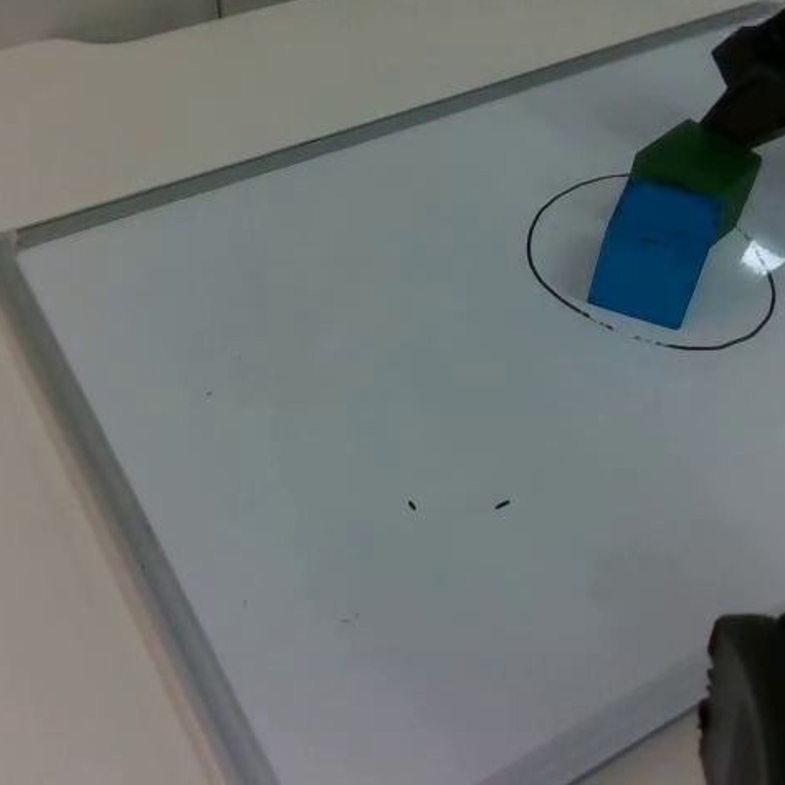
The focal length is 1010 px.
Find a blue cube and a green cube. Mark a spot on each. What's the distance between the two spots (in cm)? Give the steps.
Blue cube: at (661, 235), depth ≈ 49.7 cm
Green cube: at (694, 161), depth ≈ 53.5 cm
Gap across the image ≈ 5.3 cm
Depth gap = 53.5 - 49.7 = 3.8 cm
Straight-line distance = sqrt(gap across the image^2 + depth gap^2) = sqrt(5.3^2 + 3.8^2) = 6.5 cm
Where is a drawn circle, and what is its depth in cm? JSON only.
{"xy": [734, 301], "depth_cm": 54.5}
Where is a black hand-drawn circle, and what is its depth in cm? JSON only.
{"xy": [746, 337], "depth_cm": 52.8}
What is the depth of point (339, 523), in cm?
44.6
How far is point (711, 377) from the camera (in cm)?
50.9
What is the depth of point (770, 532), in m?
0.450
